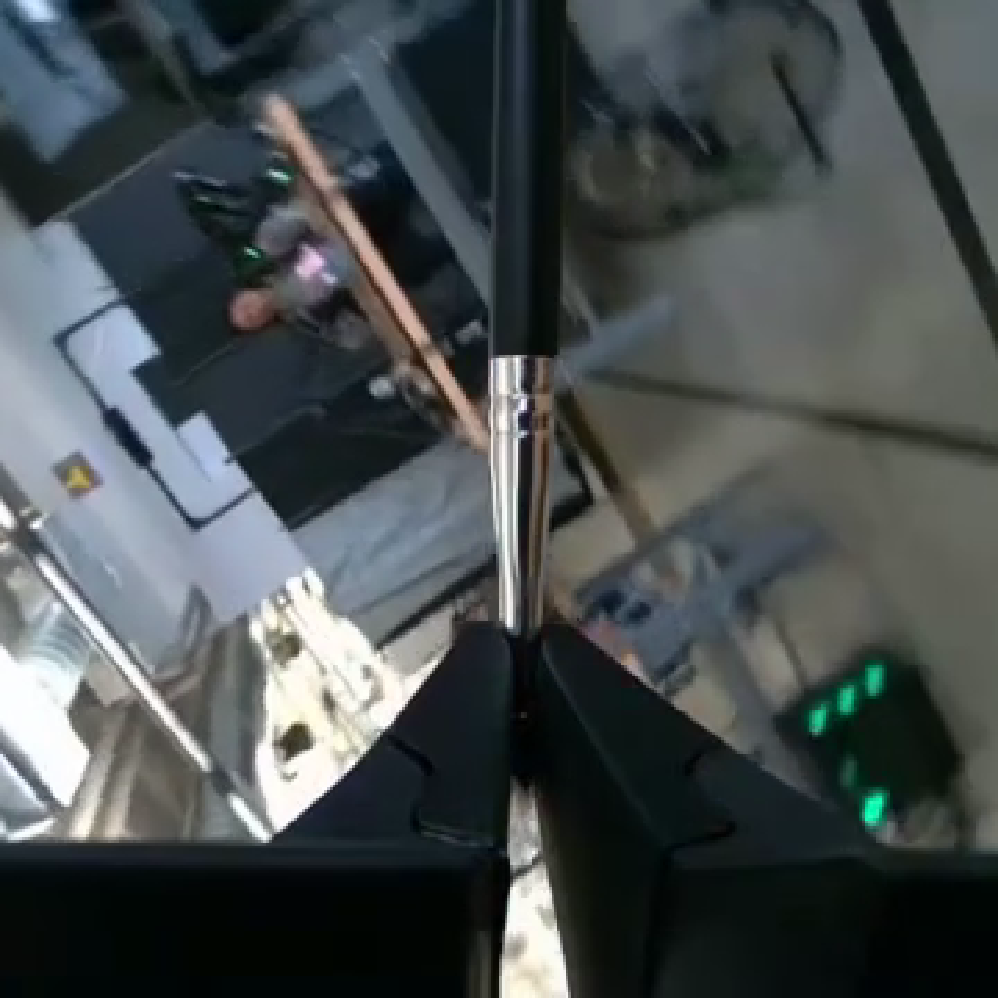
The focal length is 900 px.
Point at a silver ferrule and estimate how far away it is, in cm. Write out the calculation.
Location: (522, 411)
Opposite edges: (521, 356), (521, 636)
Apparent size = 636 - 356 = 280 px
Physical size ≈ 3.1 cm
Depth = focal length * physical size / apparent size = 900 * 3.1 / 280 = 10.0 cm
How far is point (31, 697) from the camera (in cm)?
309.8
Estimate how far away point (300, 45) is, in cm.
300.6
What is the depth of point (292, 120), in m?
2.633
